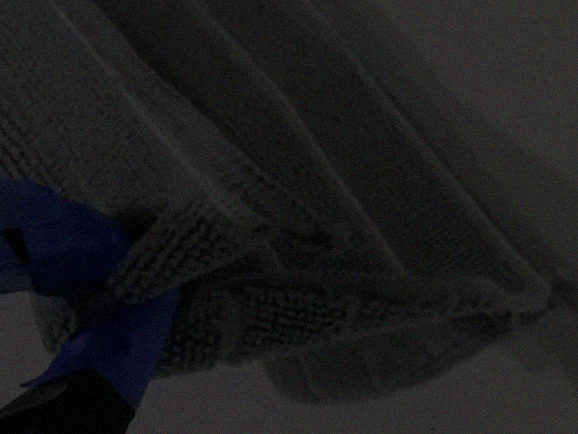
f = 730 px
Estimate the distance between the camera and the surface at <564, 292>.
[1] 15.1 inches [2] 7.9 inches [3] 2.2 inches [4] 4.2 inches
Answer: 2
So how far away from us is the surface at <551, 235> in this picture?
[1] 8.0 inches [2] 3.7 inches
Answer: 1
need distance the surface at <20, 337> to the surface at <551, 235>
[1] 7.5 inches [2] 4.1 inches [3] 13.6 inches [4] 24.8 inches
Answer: 3
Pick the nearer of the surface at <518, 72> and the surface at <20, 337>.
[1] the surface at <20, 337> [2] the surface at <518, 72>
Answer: 2
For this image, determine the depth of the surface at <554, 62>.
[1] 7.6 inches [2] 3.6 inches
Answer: 1
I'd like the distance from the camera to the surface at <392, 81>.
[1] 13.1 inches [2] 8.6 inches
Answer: 2
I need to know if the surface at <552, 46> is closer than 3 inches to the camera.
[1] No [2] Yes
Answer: 1
